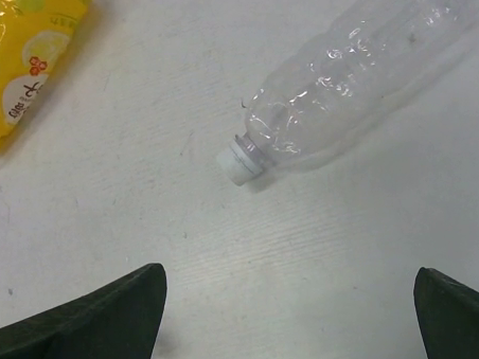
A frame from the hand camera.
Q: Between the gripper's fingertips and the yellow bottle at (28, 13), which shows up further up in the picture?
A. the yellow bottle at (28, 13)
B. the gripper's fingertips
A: A
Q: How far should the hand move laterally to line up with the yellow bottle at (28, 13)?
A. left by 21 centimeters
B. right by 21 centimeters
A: A
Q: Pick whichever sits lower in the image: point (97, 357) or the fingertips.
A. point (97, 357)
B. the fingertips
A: A
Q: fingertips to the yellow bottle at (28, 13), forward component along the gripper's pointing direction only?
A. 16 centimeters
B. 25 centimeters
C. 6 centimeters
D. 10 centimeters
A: B
